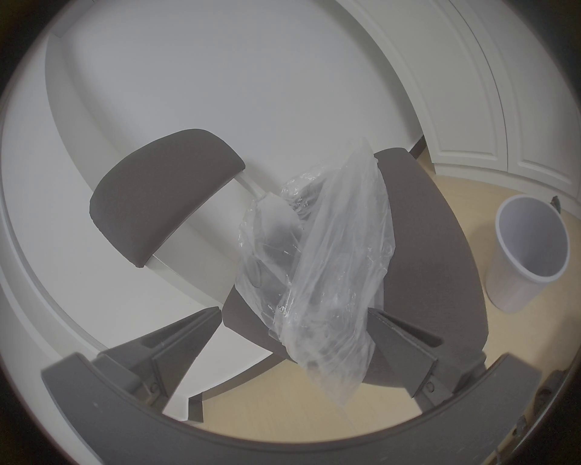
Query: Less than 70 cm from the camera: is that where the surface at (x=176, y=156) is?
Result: yes
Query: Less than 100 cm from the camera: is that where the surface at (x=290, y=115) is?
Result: yes
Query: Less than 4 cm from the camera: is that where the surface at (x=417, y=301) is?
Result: no
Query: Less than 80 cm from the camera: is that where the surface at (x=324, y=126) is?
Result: yes
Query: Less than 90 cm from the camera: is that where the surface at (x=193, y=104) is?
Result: yes
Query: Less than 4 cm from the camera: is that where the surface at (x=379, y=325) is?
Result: no
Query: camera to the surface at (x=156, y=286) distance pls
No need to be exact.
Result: 33 cm
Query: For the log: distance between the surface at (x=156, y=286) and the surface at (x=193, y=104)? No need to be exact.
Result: 62 cm
